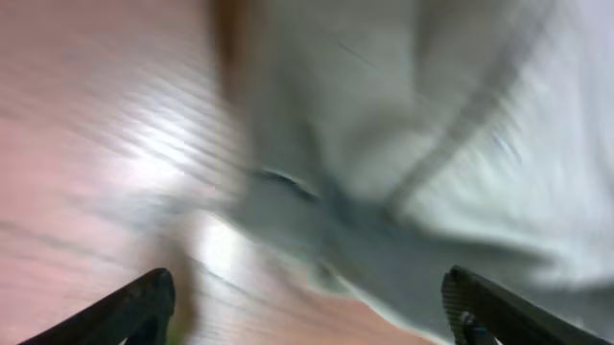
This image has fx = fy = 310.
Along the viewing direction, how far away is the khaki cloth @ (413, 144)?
about 20.0 centimeters
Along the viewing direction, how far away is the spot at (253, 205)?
about 19.8 centimeters
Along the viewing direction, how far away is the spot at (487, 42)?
about 17.8 centimeters
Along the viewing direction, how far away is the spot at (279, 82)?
about 16.8 centimeters
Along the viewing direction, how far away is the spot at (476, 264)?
about 26.2 centimeters
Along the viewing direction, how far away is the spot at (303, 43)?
about 16.1 centimeters
